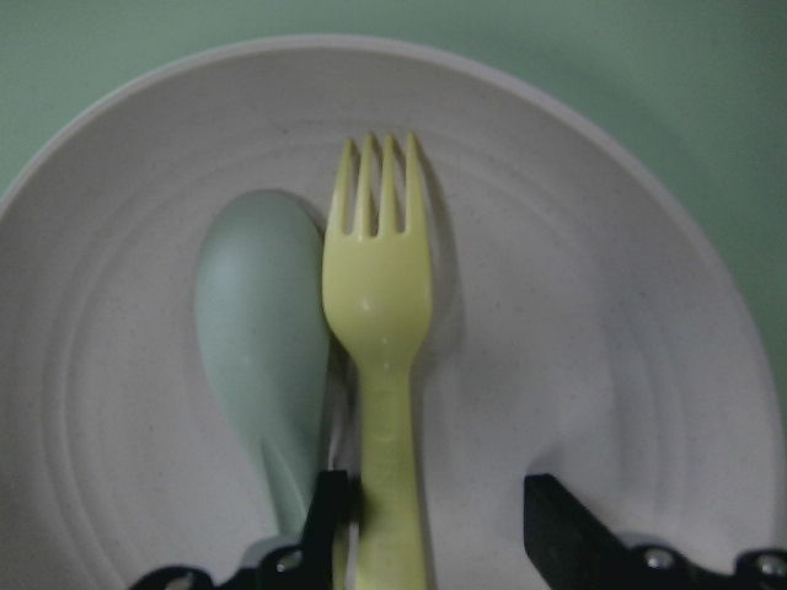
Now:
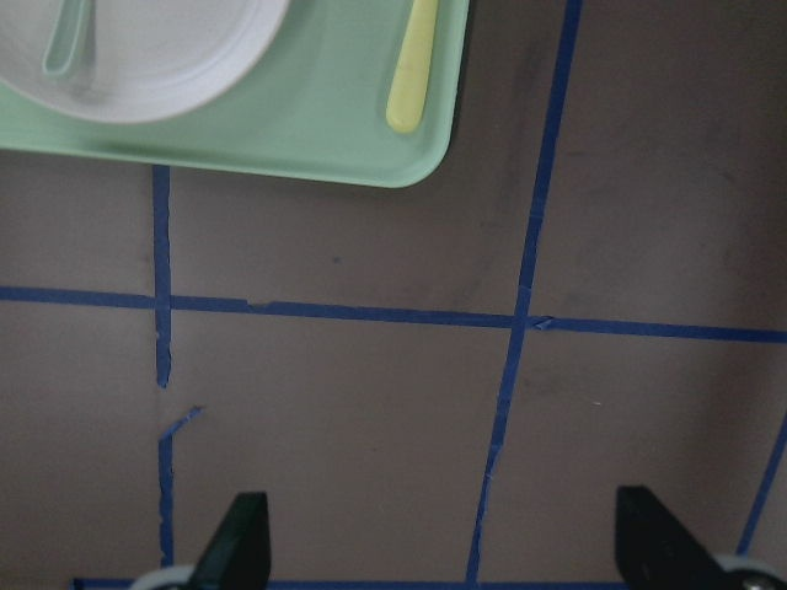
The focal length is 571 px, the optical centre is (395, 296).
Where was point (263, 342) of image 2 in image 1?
out of view
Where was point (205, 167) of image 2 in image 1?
out of view
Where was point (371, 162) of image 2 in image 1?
out of view
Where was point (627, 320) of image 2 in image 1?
out of view
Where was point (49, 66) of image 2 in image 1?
out of view
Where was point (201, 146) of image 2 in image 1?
out of view
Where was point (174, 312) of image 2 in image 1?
out of view
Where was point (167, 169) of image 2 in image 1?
out of view
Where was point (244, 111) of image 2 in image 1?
out of view
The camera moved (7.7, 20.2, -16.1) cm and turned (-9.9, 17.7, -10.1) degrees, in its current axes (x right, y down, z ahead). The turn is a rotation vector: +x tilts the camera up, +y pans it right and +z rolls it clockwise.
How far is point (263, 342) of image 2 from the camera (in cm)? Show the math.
Match in image 1: out of view, so can't triangulate
Depth by eye ≈ 39.0 cm
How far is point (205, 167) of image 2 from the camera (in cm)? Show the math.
Match in image 1: out of view, so can't triangulate
Depth by eye ≈ 33.5 cm
